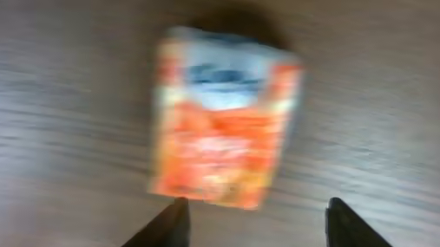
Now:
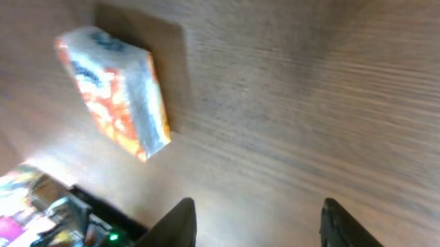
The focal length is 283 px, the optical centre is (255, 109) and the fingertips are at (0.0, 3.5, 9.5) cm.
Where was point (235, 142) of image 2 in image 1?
[364, 192]
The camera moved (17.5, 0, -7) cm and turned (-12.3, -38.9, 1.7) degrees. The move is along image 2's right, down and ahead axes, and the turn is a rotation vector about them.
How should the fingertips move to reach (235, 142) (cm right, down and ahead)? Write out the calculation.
Same point in image 1: (364, 192)
Lens distortion: small
Corrected for the turn = (364, 192) rotated by (12.3, 38.9, -1.7) degrees = (725, 157)
Disparity in x = 725 - 235 = 490 px
Pixels from centre = 725 - 255 = 470 px
Depth = (focal length * move right - pixels from centre * move ahead) / disparity = (283 * 17.5 - 470 * (-7)) / 490 = (4952.5 - (-3290)) / 490 = 8242.5 / 490 = 16.8 cm
Right of the camera = (x - centre x) * depth / focal length = (235 - 255) * 16.8 / 283 = -1.2 cm
Down from the camera = (y - centre y) * depth / focal length = (142 - 109) * 16.8 / 283 = 2.0 cm
From the fingertips = (right, down, depth) - fingertips = (-1.2, 2.0, 16.8) - (0.0, 3.5, 9.5) = (-1.2, -1.5, 7.3) cm
Is that point where the fingertips would close? no
